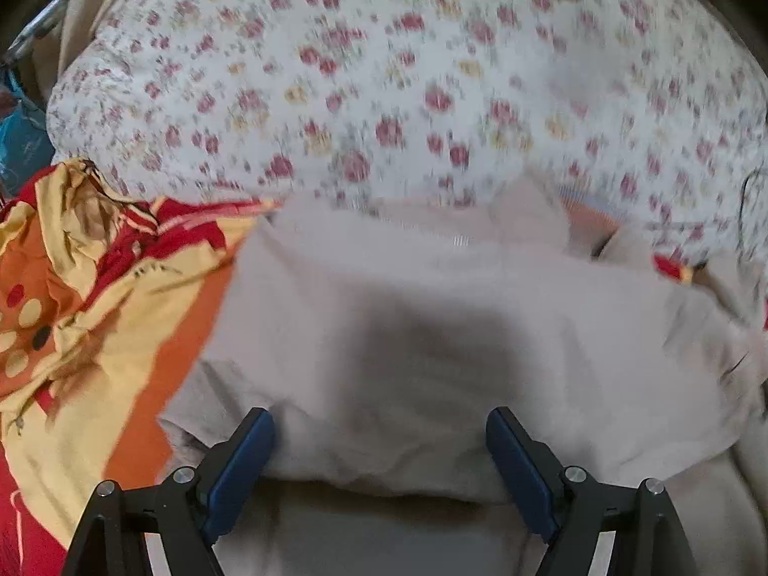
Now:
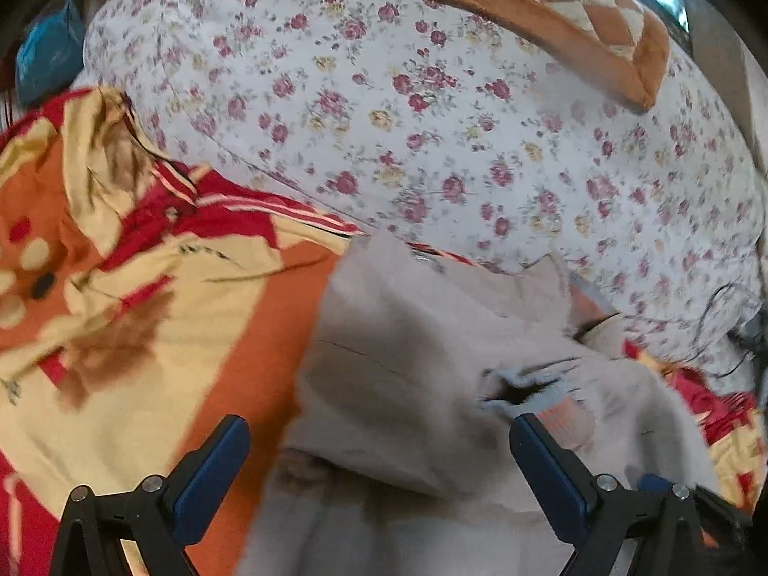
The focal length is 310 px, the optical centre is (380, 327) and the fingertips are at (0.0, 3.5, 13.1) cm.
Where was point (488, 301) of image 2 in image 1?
[445, 237]
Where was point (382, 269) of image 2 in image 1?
[286, 233]
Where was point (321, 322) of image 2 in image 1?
[223, 303]
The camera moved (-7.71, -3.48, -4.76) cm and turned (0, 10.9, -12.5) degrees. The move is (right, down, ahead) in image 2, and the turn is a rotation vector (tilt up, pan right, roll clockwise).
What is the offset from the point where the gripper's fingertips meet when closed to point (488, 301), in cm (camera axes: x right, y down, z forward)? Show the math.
In image 1: (445, 237)
Lens distortion: small
Without the rotation = (445, 237) rotated by (0, -10.9, 12.5) degrees = (403, 249)
Parallax in x = 403 - 488 = -85 px
Pixels from centre = 403 - 380 = 23 px
Depth = (focal length * move right - pixels from centre * move ahead) / parallax = (310 * (-7.71) - 23 * (-4.76)) / (-85) = (-2390.1 - (-109.48)) / (-85) = -2280.62 / (-85) = 26.8 cm
Right of the camera: about 9.8 cm
Down from the camera: about -2.3 cm
Offset = (right, down, depth) - fingertips = (9.8, -2.3, 26.8) - (0.0, 3.5, 13.1) = (9.8, -5.8, 13.7) cm
Between the fingers? no
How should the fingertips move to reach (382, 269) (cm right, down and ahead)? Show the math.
In image 1: (286, 233)
Lens distortion: small
Without the rotation = (286, 233) rotated by (0, -10.9, 12.5) degrees = (243, 200)
Parallax in x = 243 - 382 = -139 px
Pixels from centre = 243 - 380 = -137 px
Depth = (focal length * move right - pixels from centre * move ahead) / parallax = (310 * (-7.71) - (-137) * (-4.76)) / (-139) = (-2390.1 - 652.12) / (-139) = -3042.22 / (-139) = 21.9 cm
Right of the camera = (x - centre x) * depth / focal length = (382 - 380) * 21.9 / 310 = 0.1 cm
Down from the camera = (y - centre y) * depth / focal length = (269 - 327) * 21.9 / 310 = -4.1 cm
Offset = (right, down, depth) - fingertips = (0.1, -4.1, 21.9) - (0.0, 3.5, 13.1) = (0.1, -7.6, 8.8) cm
Between the fingers? no
